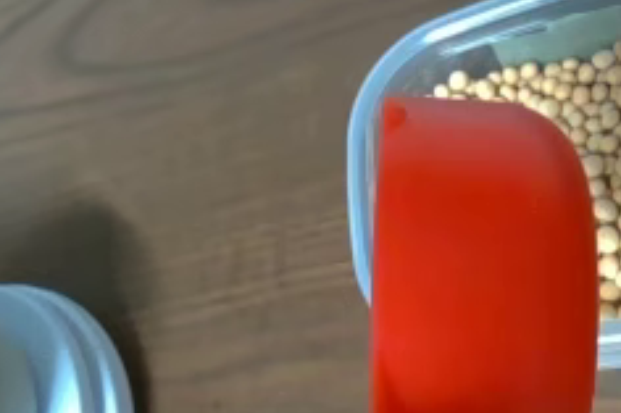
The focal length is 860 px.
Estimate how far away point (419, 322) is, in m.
0.101
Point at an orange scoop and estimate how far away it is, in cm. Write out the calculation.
Pixel: (482, 385)
Edges: (371, 326), (595, 332)
Apparent size = sqrt((595 - 371)^2 + (332 - 326)^2) = 224 px
True size: about 2.8 cm
Depth = focal length * true size / apparent size = 860 * 2.8 / 224 = 10.8 cm
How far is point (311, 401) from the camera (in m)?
0.344
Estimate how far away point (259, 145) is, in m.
0.389
